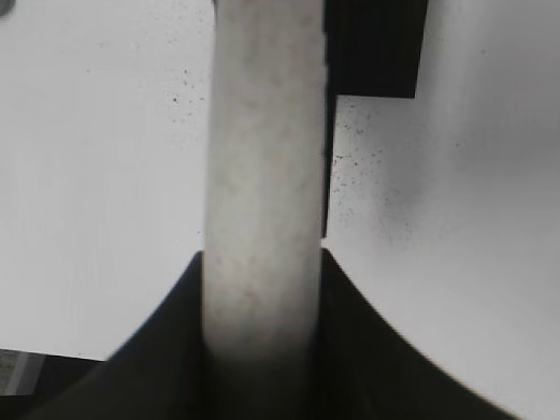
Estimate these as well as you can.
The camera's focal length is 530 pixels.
does the point at column 95, row 204 sit further than 200 millimetres away from the lens
Answer in JSON.
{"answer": true}

Let me know the depth of the point at column 382, row 406. (Unit: millimetres) Answer in JSON.
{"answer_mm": 66}

Estimate how far from the lens the point at column 20, row 261 is. (Unit: millimetres) Answer in JSON.
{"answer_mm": 275}

Tell me the distance between the point at column 77, row 227 and the point at column 547, row 307. (Unit: millimetres) Answer in JSON.
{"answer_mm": 225}

Estimate how far the point at column 382, row 406 lies from the point at column 1, row 343 in the physical scene. (Unit: millimetres) Answer in JSON.
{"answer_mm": 299}

Roughly how far is the point at column 387, row 182 from the point at column 20, row 261 in the actual scene? (Unit: millimetres) Answer in JSON.
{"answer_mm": 191}

Order the point at column 1, row 343 and the point at column 547, row 307 by distance to the camera: which is closest? Answer in JSON.
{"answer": "point at column 547, row 307"}

